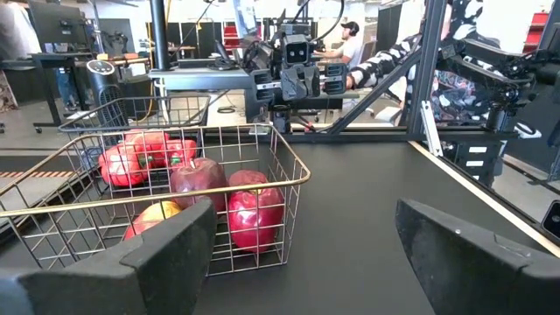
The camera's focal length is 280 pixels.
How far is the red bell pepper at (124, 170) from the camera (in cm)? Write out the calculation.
True size ~ 6.9 cm
Endpoints: (124, 147), (124, 185)
Apparent size = 185 - 147 = 38 px
Distance from the camera = focal length * true size / apparent size = 280 * 6.9 / 38 = 50.8 cm
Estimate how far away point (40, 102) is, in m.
4.65
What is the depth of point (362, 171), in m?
0.57
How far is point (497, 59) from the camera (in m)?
0.69
